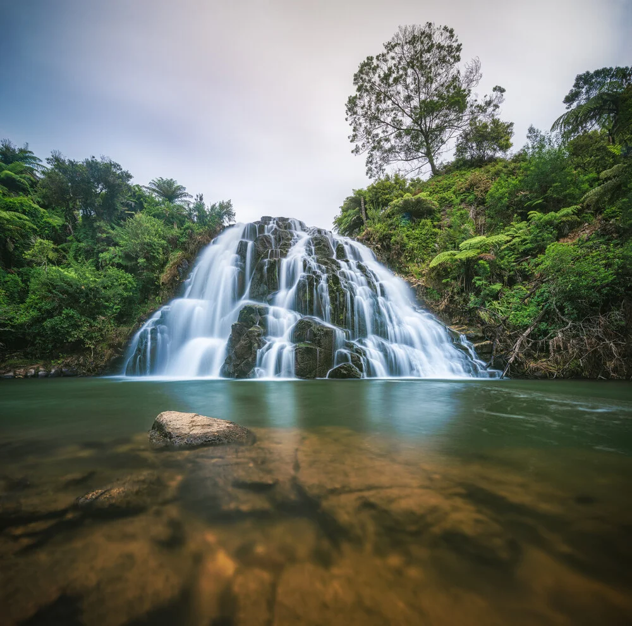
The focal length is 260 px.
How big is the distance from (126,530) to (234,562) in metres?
0.60

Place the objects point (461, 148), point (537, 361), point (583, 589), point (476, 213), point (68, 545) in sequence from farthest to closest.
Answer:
point (461, 148)
point (476, 213)
point (537, 361)
point (68, 545)
point (583, 589)

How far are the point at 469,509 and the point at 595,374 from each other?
8.64 m

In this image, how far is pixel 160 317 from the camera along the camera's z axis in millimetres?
10703

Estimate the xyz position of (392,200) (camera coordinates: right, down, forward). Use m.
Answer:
(5.38, -7.91, 18.47)

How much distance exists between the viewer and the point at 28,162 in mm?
19953

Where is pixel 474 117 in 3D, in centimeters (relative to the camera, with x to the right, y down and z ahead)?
(1217, -1504, 2025)

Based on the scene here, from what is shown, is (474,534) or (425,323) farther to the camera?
(425,323)

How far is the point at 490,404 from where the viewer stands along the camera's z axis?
4.25 metres

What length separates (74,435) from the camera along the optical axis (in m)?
2.75

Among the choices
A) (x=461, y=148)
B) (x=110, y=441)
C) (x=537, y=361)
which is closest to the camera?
(x=110, y=441)

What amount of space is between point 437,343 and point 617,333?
4.39 meters

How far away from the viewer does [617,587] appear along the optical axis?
97cm

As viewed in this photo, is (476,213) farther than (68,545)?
Yes

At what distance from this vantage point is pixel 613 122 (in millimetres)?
15195

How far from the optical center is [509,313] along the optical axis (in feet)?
28.3

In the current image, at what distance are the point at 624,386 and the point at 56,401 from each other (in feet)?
37.8

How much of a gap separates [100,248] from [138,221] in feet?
11.8

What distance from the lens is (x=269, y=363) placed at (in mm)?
8250

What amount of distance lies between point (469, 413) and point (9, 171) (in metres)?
27.2

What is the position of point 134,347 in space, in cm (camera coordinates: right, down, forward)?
(-686, 130, 998)

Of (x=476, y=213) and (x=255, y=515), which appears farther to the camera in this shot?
(x=476, y=213)

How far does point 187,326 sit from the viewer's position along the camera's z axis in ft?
35.3
